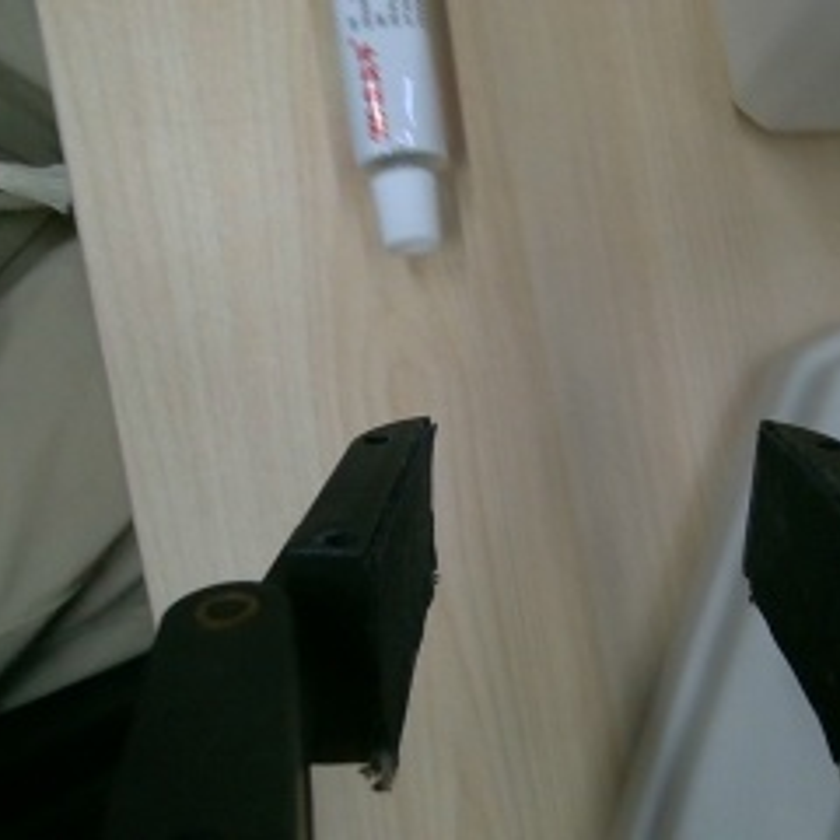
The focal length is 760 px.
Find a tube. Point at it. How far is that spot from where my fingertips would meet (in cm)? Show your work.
Where the fingertips would meet: pixel (576, 478), depth ≈ 11.2 cm
Tube: pixel (390, 92), depth ≈ 16.5 cm
Forward = object depth - fingertip depth = 16.5 - 11.2 = 5.3 cm
Right of the fingertips ≈ -3.6 cm
Down from the fingertips ≈ -8.0 cm
Straight-line distance = sqrt(forward^2 + right^2 + down^2) = sqrt(5.3^2 + (-3.6)^2 + (-8.0)^2) = 10.2 cm
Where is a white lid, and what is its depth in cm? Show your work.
Location: (407, 204)
Opposite edges: (402, 166), (410, 253)
Size in pixels = sqrt((410 - 402)^2 + (253 - 166)^2) = 87 px
Actual size ≈ 1.9 cm
Distance from the camera = focal length * actual size / size in pixels = 760 * 1.9 / 87 = 16.6 cm
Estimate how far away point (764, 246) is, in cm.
19.0
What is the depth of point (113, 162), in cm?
18.3
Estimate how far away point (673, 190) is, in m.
0.19
